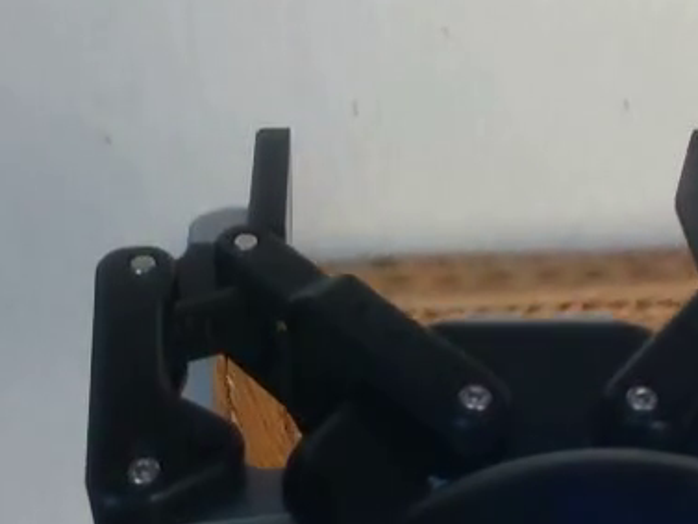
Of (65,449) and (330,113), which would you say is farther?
(65,449)

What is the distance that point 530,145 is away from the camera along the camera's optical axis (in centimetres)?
53.3

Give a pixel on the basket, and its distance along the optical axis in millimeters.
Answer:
(532, 284), 516 millimeters

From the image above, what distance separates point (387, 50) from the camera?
0.501 metres

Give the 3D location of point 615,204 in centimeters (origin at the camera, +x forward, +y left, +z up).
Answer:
(55.5, -13.1, 2.8)

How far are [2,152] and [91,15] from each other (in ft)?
0.267

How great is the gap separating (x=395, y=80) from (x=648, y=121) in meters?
0.121

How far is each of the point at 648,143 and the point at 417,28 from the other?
0.127m

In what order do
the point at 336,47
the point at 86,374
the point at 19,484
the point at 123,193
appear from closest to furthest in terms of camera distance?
the point at 336,47 < the point at 123,193 < the point at 86,374 < the point at 19,484

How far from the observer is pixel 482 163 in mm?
537

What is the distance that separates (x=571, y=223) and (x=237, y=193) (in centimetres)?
16.5

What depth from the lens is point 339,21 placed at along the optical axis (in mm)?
492

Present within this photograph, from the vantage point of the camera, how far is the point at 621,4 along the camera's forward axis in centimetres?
49.5

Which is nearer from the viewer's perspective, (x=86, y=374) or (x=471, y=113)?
(x=471, y=113)

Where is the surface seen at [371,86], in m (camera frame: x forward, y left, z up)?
(0.511, -0.010, 0.079)

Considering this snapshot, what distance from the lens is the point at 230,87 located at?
507mm

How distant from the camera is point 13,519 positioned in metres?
0.658

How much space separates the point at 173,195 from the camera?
53.8 centimetres
